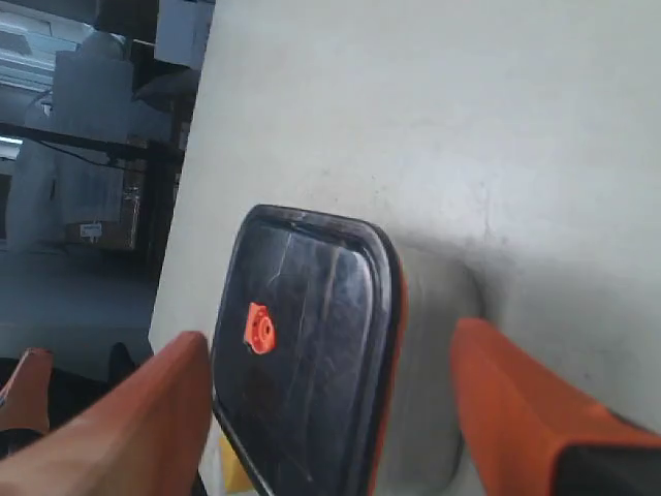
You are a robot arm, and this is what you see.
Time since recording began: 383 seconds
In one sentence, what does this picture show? It shows orange gripper fingers on either side of a container with a dark, shiny lid on a pale surface.
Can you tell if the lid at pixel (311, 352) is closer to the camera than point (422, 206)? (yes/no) Yes
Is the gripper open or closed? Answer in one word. Open
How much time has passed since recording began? 383 seconds have passed since recording began.
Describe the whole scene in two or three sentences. A container with a dark, glossy, rounded-square lid sits on a pale surface, with a small orange piece on the lid. Blurry orange gripper fingers reach in from the bottom on either side of it. Dark, cluttered equipment is visible in the background at the left.
